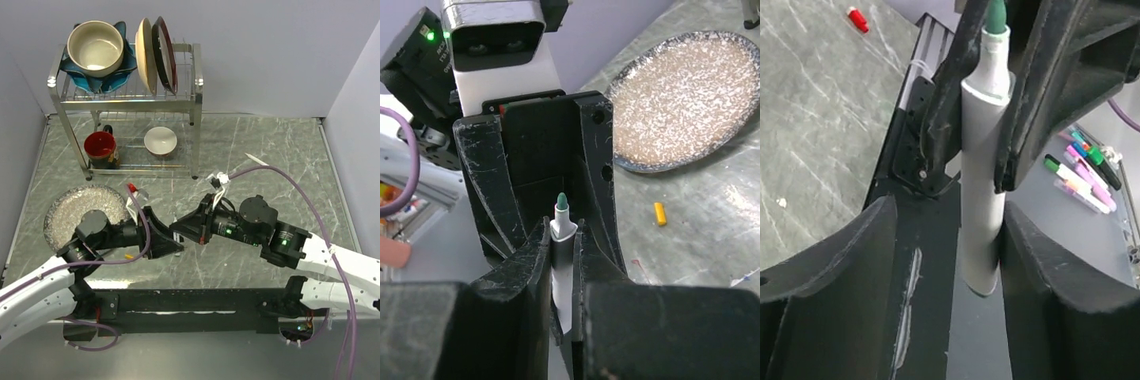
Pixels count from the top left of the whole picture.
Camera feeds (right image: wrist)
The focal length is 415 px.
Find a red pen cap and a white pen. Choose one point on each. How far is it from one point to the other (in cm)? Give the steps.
Red pen cap: pixel (857, 19), depth ≈ 57.7 cm
White pen: pixel (982, 146), depth ≈ 9.4 cm
Gap in the image plane ≈ 24.6 cm
Depth gap = 57.7 - 9.4 = 48.3 cm
Straight-line distance = √(gap in the image plane² + depth gap²) = √(24.6² + 48.3²) = 54.2 cm
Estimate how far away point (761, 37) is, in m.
0.45
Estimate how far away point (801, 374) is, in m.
0.06
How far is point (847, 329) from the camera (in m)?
0.08
